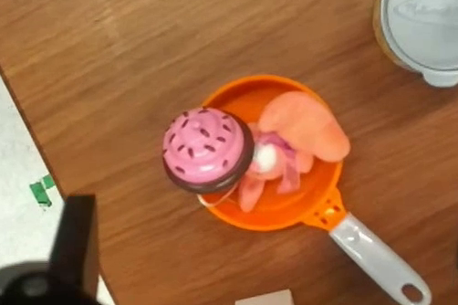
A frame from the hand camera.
Quick one: tapping the red plush to move it nearer the grey lid. right or left side, as seen in the image? Answer: Left
To crop away whatever lies beyond the grey lid, on the side opposite the red plush, which edge of the image would you trim, right or left? Answer: Right
